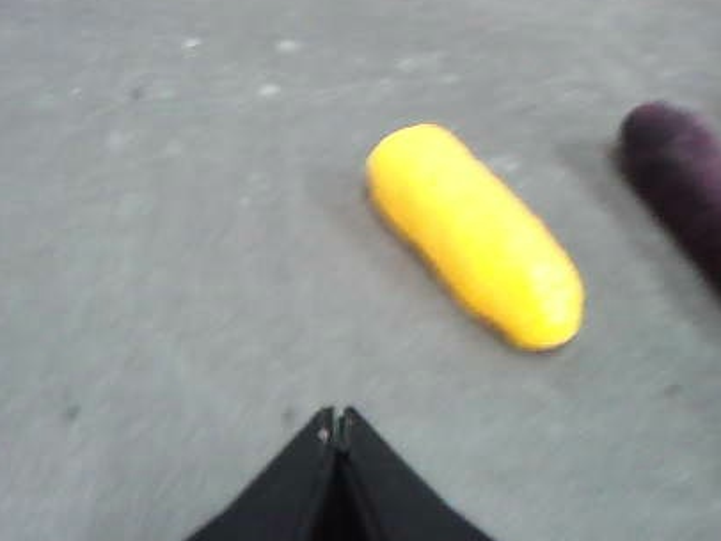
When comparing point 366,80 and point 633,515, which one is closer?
point 633,515

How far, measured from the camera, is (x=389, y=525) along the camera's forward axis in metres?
0.091

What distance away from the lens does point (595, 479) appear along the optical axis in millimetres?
268

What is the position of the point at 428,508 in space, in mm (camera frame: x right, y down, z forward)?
(8, 28, 95)

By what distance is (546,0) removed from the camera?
2.169 ft

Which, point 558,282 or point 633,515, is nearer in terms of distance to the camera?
point 633,515

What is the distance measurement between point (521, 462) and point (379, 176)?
155mm

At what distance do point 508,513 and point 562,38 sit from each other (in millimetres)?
437

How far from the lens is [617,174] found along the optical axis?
442 millimetres

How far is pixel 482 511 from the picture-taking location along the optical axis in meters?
0.253

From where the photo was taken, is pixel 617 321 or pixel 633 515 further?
pixel 617 321

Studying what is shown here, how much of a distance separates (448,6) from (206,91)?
0.244m

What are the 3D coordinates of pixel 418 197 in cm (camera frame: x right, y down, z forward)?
(2.5, -3.2, 34.9)

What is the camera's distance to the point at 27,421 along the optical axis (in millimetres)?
261

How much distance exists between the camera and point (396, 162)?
1.195 ft

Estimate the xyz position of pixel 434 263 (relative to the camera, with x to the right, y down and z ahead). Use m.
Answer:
(0.031, -0.003, 0.345)

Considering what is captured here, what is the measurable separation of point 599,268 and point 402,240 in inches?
3.53

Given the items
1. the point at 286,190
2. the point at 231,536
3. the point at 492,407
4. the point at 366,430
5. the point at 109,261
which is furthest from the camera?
the point at 286,190

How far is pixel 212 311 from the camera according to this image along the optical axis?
1.034ft

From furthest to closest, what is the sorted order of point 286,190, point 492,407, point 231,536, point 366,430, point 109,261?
point 286,190 > point 109,261 > point 492,407 > point 366,430 > point 231,536

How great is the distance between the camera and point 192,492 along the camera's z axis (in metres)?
0.246

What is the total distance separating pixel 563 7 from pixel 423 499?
0.620 meters

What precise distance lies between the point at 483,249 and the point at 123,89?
253 mm
